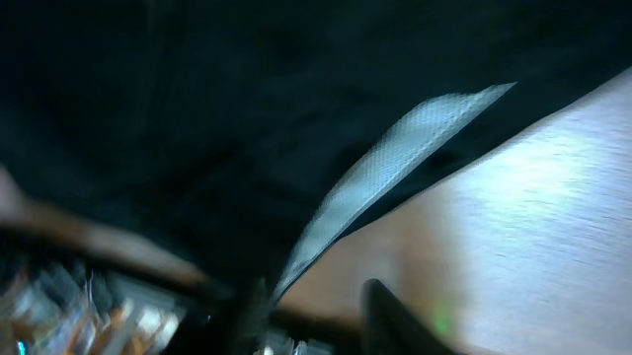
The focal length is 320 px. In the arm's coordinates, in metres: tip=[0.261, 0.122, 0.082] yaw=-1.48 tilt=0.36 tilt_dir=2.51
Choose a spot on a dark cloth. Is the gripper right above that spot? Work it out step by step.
Dark cloth: pixel (196, 109)
Spot straight below the gripper: (357, 136)
Gap right in the picture ≈ -0.089 m
Gap up in the picture ≈ 0.003 m
Picture right, in the arm's axes = (cos(yaw), sin(yaw)) = (cos(-1.48), sin(-1.48)) = (0.091, -0.996)
Picture up, in the arm's axes = (-sin(yaw), cos(yaw)) = (0.996, 0.091)
Move = gap right × picture right + gap up × picture up = -0.089 × (0.091, -0.996) + 0.003 × (0.996, 0.091) = (-0.005, 0.089) m
Goal = tip + move = (0.261, 0.122) + (-0.005, 0.089) = (0.256, 0.211) m
Distance to move = √((-0.005)² + 0.089²) = 0.089 m
Lined up (within 0.02 m)? 0.089 ≥ 0.02, so no
